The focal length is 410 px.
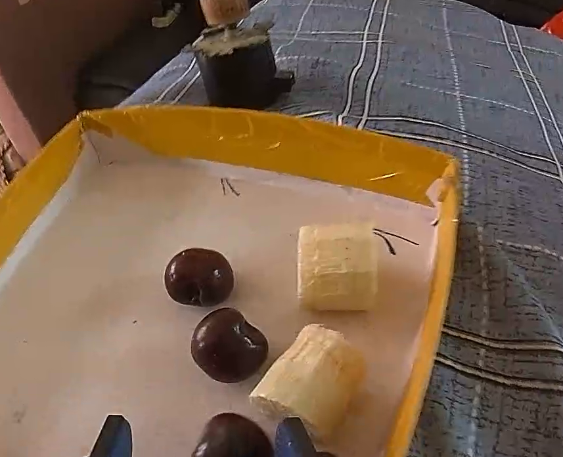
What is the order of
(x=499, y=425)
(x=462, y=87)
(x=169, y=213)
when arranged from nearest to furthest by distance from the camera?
1. (x=499, y=425)
2. (x=169, y=213)
3. (x=462, y=87)

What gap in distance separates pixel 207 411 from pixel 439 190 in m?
0.14

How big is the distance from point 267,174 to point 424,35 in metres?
0.28

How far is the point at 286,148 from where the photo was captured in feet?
0.69

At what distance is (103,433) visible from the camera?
0.09 meters

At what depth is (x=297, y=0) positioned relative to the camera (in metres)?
0.46

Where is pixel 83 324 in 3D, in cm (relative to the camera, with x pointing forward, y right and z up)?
(17.5, -9.6, -4.5)

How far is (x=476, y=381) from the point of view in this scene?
5.59 inches

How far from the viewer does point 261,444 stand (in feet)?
0.38

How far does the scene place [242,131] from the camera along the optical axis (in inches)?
8.44

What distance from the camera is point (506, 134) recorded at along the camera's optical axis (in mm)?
248

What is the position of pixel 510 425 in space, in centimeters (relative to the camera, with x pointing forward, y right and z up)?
(12.7, 9.5, -6.9)

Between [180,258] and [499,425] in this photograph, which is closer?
[499,425]

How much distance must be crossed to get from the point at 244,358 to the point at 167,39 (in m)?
1.31

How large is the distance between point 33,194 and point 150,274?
0.10 m

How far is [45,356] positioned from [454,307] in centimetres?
19.5

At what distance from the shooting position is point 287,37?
1.225 feet

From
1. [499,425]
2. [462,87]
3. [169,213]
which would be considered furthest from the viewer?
[462,87]

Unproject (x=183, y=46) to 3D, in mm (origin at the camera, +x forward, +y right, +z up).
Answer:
(1228, -289, 624)

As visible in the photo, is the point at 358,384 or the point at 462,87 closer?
the point at 358,384

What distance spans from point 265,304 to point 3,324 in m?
0.15

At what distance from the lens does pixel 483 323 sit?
0.524 feet

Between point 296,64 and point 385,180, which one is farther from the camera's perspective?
point 296,64
